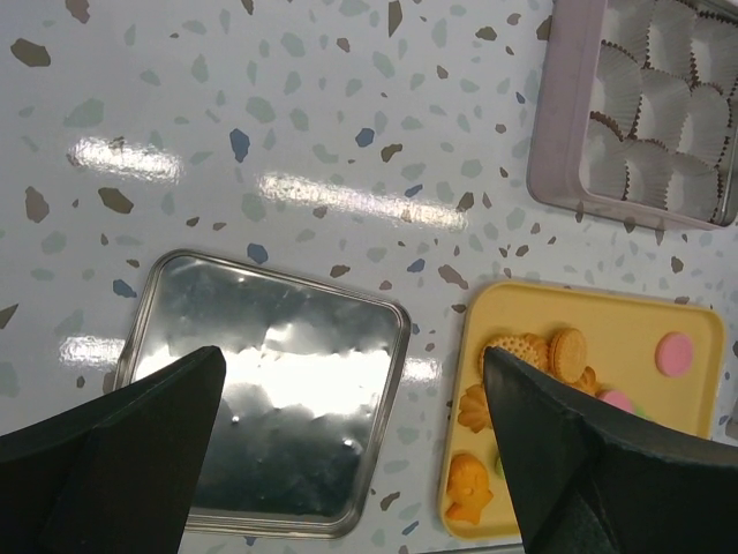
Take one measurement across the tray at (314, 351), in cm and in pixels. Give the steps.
Real size ≈ 18.7 cm
Opposite edges: (217, 532), (284, 275)
Size in the image = √((284 - 217)² + (532 - 275)²) = 266 px
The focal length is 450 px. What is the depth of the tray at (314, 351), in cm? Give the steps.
Depth = focal length · real size / size in the image = 450 · 18.7 / 266 = 31.6 cm
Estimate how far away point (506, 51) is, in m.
0.360
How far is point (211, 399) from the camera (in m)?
0.135
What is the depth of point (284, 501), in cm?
32.9
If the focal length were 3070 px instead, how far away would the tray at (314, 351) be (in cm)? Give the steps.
Depth = focal length · real size / size in the image = 3070 · 18.7 / 266 = 215.8 cm
